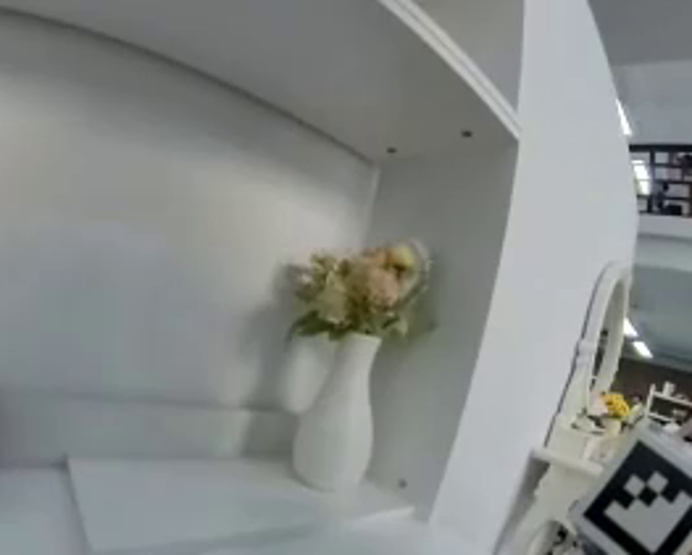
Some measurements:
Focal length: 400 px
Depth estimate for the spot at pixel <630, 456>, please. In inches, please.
approx. 6.9 inches
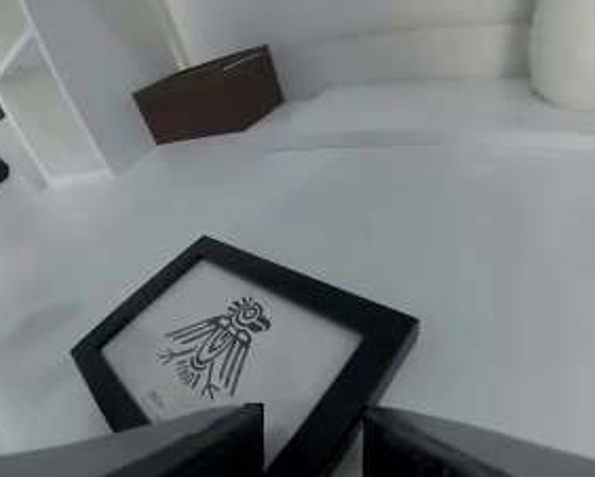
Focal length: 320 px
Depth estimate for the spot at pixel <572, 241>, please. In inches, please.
approx. 5.7 inches
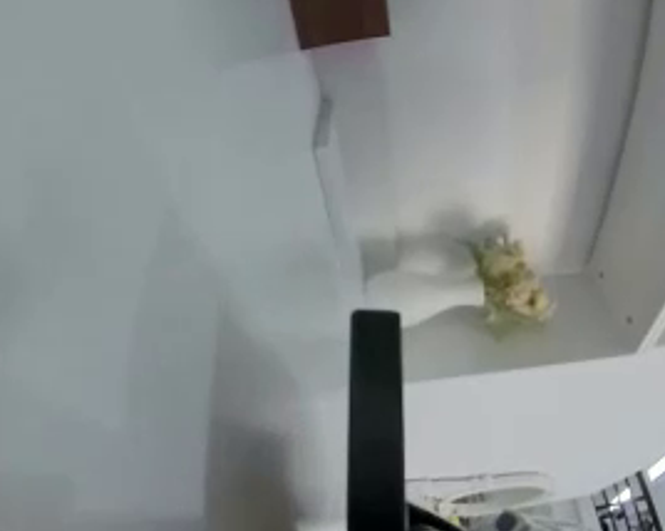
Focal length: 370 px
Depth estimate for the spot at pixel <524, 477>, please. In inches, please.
approx. 57.1 inches
